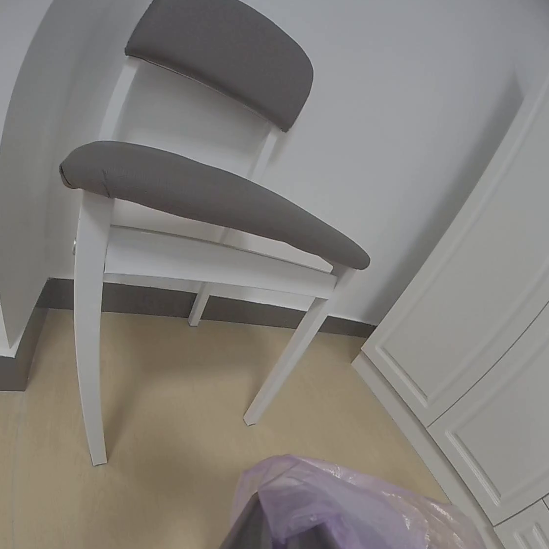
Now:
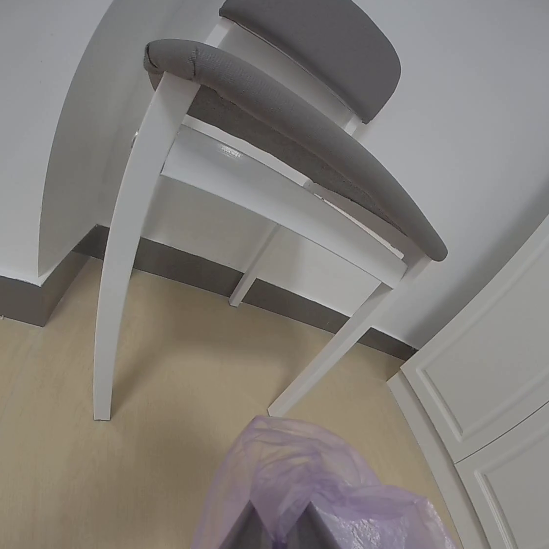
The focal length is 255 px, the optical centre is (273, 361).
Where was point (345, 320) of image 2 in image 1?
[301, 317]
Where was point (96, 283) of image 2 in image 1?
[66, 340]
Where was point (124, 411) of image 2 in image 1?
[118, 451]
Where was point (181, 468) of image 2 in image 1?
[179, 489]
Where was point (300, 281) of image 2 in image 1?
[251, 289]
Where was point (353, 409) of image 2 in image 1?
[323, 397]
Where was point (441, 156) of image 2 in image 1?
[366, 145]
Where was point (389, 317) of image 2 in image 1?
[342, 304]
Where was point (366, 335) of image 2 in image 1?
[324, 325]
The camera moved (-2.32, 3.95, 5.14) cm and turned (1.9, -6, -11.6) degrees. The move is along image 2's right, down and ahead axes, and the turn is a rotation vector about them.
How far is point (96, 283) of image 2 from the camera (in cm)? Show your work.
In image 1: (66, 340)
Lens distortion: too large to triangulate
Estimated depth ≈ 50.8 cm
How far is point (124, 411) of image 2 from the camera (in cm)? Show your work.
In image 1: (118, 451)
Lens distortion: too large to triangulate
Estimated depth ≈ 37.1 cm
